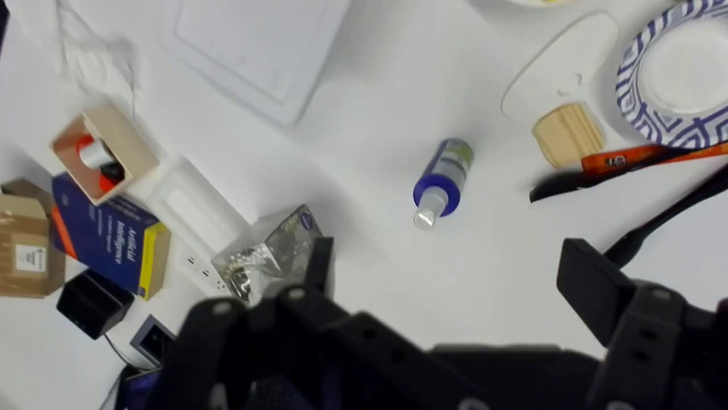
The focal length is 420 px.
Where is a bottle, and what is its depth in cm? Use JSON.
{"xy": [445, 175], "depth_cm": 44.8}
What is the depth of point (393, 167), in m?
0.61
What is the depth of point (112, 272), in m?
0.82
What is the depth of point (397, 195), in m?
0.62
